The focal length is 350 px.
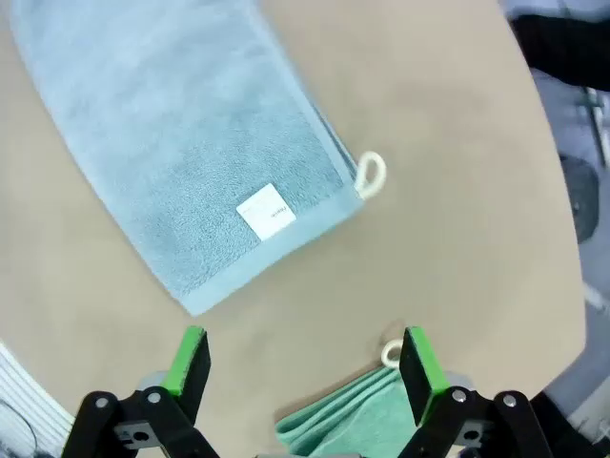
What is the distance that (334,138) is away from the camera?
0.24 metres

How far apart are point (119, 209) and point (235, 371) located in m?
0.17

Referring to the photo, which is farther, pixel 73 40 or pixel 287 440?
pixel 287 440

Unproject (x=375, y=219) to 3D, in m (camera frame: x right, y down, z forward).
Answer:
(0.054, -0.013, 0.268)

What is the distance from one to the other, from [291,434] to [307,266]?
0.18 meters

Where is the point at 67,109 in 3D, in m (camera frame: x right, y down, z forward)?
(-0.183, -0.097, 0.207)

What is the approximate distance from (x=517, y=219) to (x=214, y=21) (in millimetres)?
311

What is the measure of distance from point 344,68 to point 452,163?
11.6 centimetres

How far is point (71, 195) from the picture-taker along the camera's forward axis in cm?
22.8

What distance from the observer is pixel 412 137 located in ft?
0.83

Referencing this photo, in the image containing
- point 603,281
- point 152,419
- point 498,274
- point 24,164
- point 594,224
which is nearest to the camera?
point 152,419

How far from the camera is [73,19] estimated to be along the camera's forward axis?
0.605 ft

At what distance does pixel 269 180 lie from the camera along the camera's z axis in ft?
0.81

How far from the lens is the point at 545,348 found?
0.36 metres

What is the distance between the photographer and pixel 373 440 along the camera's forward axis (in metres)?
0.32

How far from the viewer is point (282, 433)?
1.014ft

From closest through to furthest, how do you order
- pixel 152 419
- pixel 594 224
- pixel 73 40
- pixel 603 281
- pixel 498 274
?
pixel 152 419
pixel 73 40
pixel 498 274
pixel 594 224
pixel 603 281

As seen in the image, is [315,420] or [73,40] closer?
[73,40]

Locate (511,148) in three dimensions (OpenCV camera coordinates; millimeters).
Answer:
(184, -79, 266)

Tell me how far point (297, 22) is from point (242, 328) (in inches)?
9.66

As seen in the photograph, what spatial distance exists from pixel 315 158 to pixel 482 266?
18.8cm

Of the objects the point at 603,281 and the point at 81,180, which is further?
the point at 603,281

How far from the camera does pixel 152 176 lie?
9.22 inches
